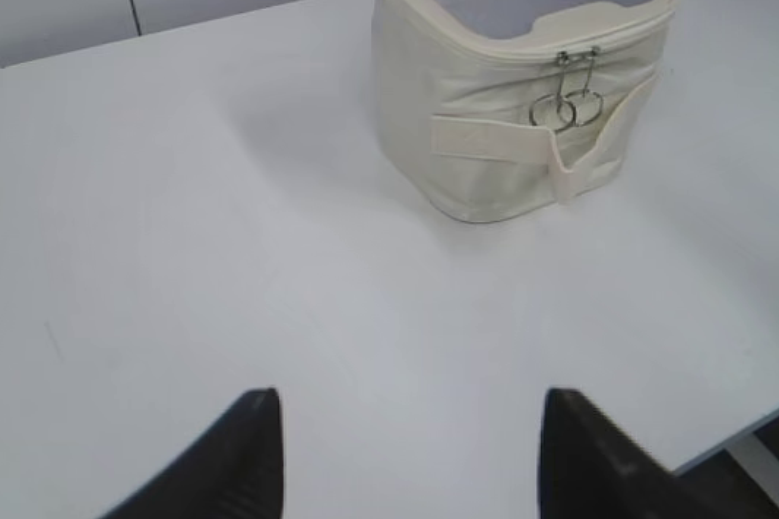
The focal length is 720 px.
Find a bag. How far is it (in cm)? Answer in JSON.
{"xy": [519, 34], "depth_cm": 41.7}
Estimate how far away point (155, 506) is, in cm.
8.1
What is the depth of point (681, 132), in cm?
57.1
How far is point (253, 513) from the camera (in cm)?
10.0
